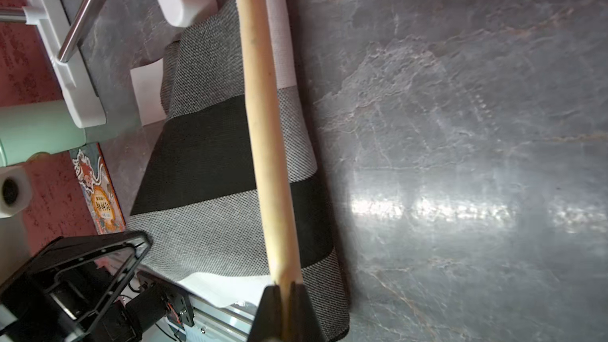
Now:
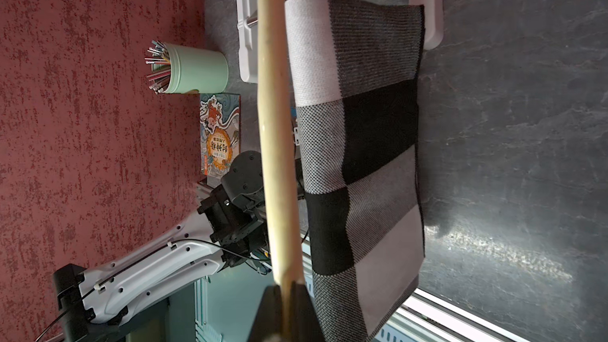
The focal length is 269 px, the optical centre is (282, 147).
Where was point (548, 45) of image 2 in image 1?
out of view
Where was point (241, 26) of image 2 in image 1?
[55, 63]
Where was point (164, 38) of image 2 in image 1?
[1, 102]
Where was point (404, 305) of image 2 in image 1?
out of view
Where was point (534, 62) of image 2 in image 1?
[308, 3]
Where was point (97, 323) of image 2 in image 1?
moved
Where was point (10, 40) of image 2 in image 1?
out of view
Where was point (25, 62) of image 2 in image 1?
out of view
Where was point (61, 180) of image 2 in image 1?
out of view
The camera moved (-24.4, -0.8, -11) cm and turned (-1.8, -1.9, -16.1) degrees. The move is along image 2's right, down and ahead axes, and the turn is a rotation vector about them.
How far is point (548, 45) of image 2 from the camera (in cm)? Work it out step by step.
Same point in image 1: out of view, so can't triangulate
Depth by eye ≈ 31.2 cm
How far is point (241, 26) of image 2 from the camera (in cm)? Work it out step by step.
Same point in image 1: (55, 63)
Lens distortion: small, but non-square pixels can throw off triangulation
Depth by eye ≈ 59.4 cm
